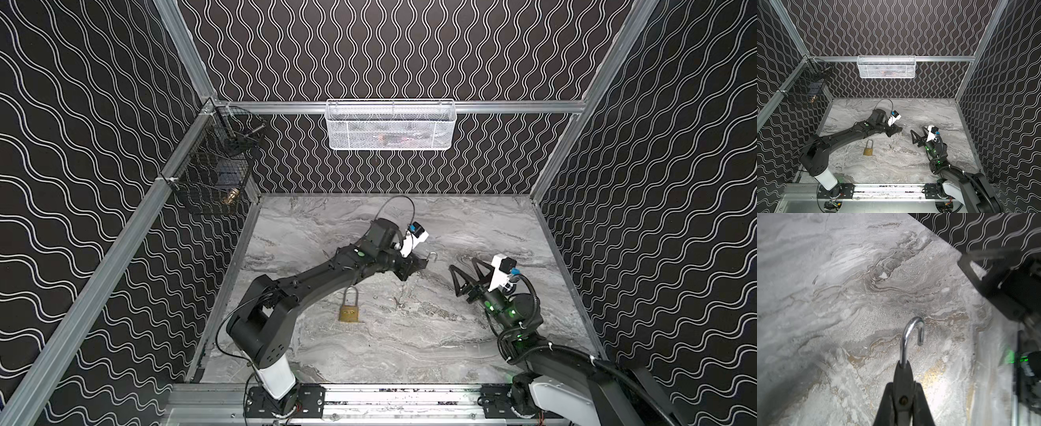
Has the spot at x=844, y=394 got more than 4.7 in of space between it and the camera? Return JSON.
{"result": true}
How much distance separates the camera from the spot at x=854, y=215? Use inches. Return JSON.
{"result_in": 15.4}
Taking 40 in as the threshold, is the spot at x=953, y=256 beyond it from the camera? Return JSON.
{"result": false}
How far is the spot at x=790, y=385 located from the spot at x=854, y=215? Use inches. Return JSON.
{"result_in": 16.6}
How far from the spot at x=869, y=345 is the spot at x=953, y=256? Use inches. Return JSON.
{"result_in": 15.9}
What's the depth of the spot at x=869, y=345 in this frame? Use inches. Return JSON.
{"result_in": 10.2}
